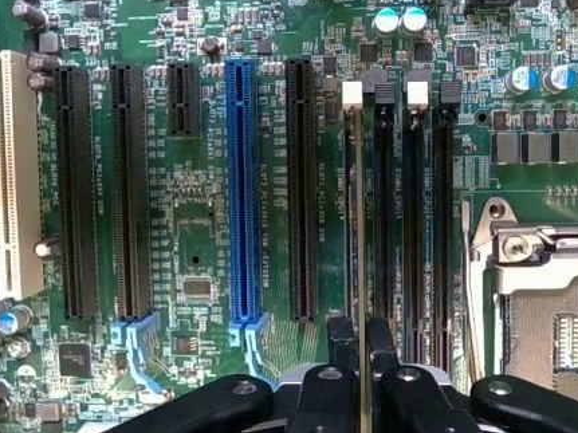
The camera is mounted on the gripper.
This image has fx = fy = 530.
The spot at <470, 267> appears at a camera distance of 17.9 cm.
The spot at <219, 176> is at a depth of 19.1 cm.
A straight line from the spot at <470, 267> to the spot at <31, 114> would be 16.3 cm long.
